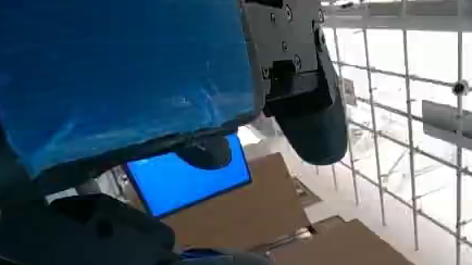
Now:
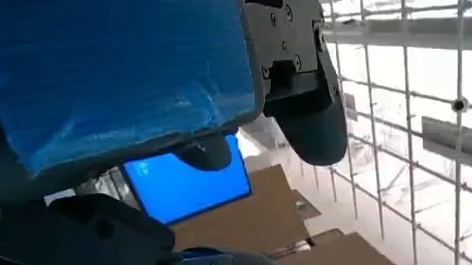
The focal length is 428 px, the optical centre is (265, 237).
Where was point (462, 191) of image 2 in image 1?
[464, 176]
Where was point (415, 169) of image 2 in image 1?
[416, 155]
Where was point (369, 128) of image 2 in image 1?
[368, 114]
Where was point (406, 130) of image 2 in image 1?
[406, 115]
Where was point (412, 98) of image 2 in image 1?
[412, 82]
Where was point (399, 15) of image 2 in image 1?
out of view
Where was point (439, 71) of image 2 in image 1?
[440, 53]
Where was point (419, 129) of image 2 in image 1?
[419, 114]
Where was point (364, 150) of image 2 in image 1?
[364, 136]
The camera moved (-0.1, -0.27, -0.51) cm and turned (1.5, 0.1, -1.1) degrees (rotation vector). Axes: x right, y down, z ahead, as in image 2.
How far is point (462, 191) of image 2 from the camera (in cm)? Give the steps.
In image 1: (464, 176)
Lens distortion: small
Without the rotation = (464, 176) rotated by (-1.5, -0.1, 1.1) degrees = (463, 191)
Parallax in x = 463 - 462 = 1 px, too small to triangulate
Depth ≈ 322.0 cm
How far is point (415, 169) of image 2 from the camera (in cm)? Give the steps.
In image 1: (416, 155)
Lens distortion: small
Without the rotation = (416, 155) rotated by (-1.5, -0.1, 1.1) degrees = (416, 169)
Parallax in x = 416 - 415 = 1 px, too small to triangulate
Depth ≈ 369.7 cm
